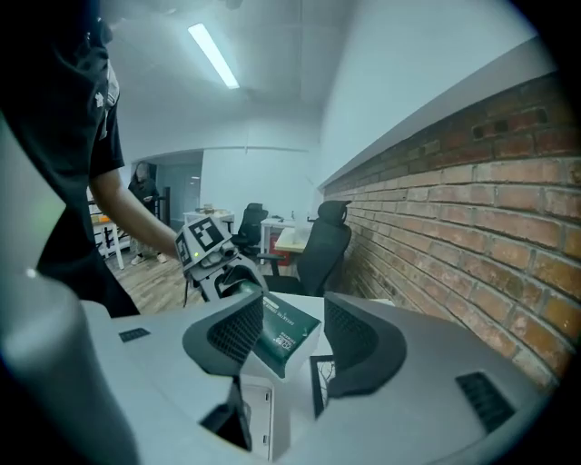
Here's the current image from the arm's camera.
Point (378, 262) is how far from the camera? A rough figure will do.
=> 2ft
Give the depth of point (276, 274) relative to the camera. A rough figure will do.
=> 4ft
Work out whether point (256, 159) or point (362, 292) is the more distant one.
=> Point (256, 159)
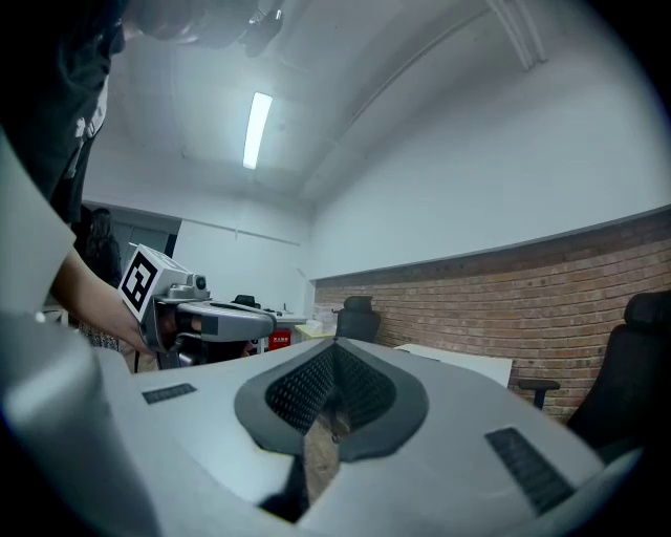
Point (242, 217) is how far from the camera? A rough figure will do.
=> 9ft
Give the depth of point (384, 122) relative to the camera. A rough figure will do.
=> 5ft
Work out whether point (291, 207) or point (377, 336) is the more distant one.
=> Point (291, 207)
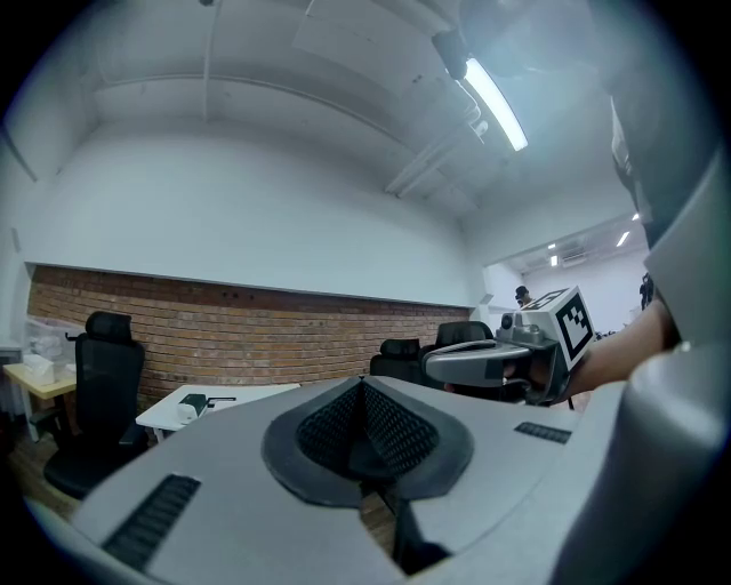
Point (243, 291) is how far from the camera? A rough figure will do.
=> 4ft
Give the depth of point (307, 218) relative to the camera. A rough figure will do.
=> 4ft
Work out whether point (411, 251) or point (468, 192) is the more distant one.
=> Point (468, 192)
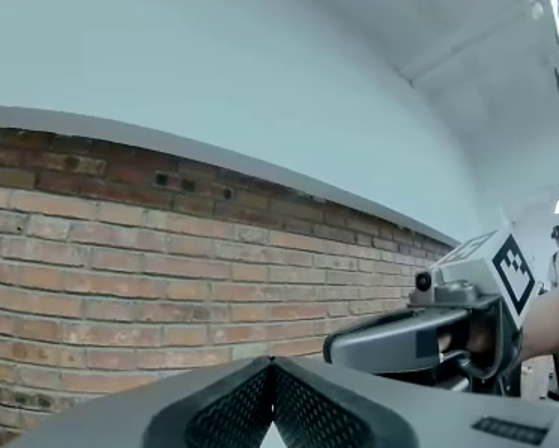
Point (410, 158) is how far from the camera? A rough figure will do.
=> 4ft
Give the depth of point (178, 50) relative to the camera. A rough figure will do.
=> 2ft
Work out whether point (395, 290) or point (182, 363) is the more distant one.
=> Point (395, 290)
